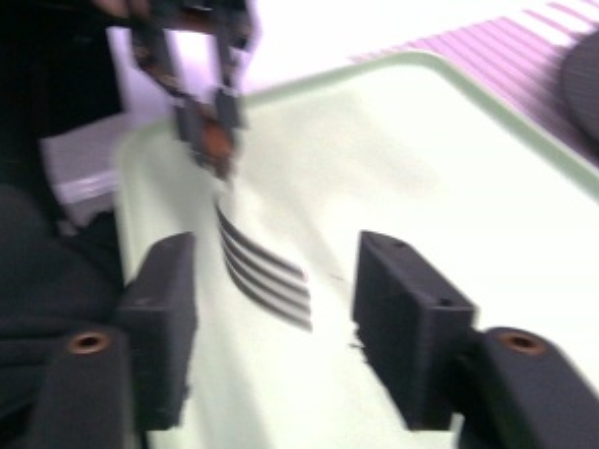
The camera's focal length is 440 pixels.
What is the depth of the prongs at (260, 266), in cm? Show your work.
Physical size ≈ 3.0 cm
Opposite edges: (242, 290), (273, 252)
Size in the image = √((273 - 242)² + (290 - 252)²) = 49 px
Depth = focal length · physical size / size in the image = 440 · 3.0 / 49 = 26.9 cm
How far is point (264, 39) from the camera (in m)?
0.43
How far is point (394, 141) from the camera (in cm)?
30.5
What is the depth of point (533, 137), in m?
0.28
